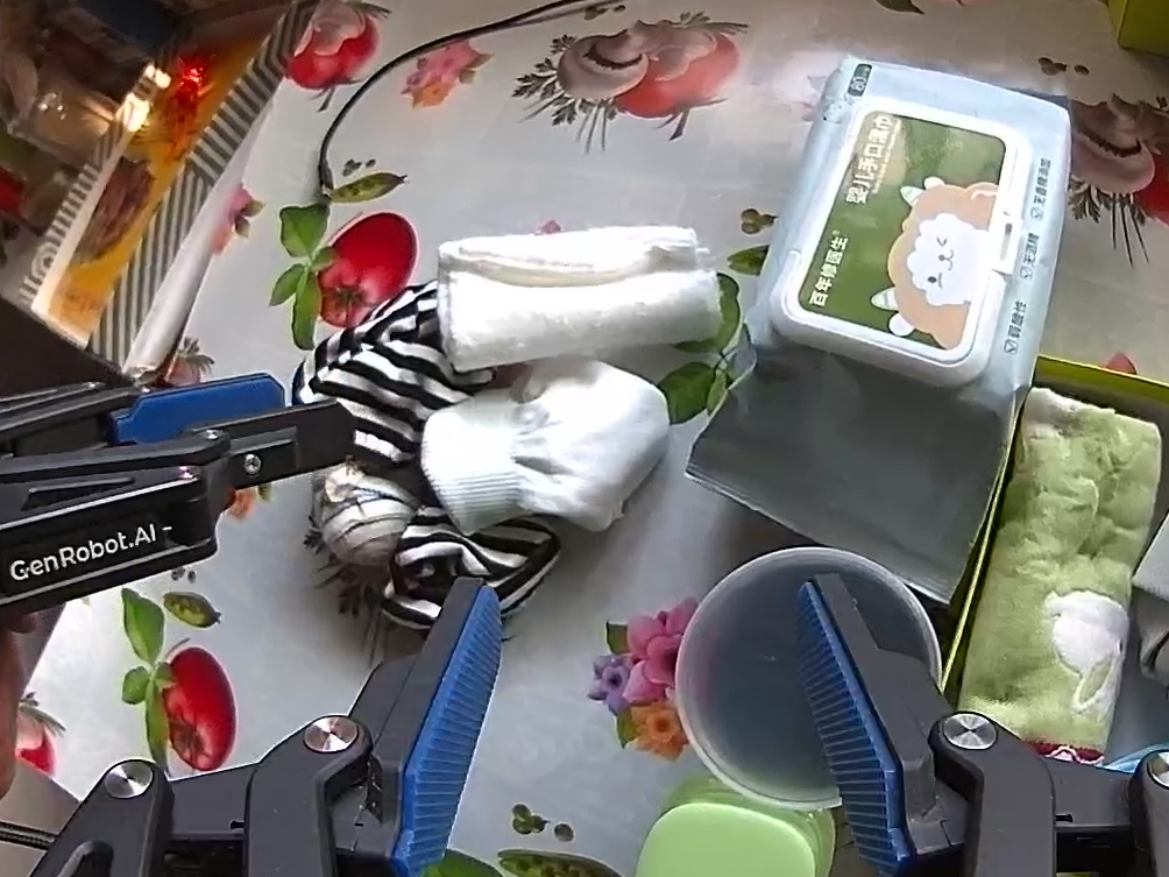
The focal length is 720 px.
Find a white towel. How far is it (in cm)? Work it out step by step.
Pixel: (601, 287)
Edge pixels: (438, 309), (713, 271)
Size in the image = sqrt((713 - 438)^2 + (309 - 271)^2) = 278 px
True size: about 10.3 cm
Distance from the camera = focal length * true size / size in the image = 720 * 10.3 / 278 = 26.7 cm
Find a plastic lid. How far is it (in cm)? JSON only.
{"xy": [899, 260], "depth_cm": 19.1}
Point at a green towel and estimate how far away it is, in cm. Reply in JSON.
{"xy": [1048, 634], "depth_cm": 17.2}
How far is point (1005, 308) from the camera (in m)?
0.182
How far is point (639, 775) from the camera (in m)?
0.231
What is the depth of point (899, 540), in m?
0.204
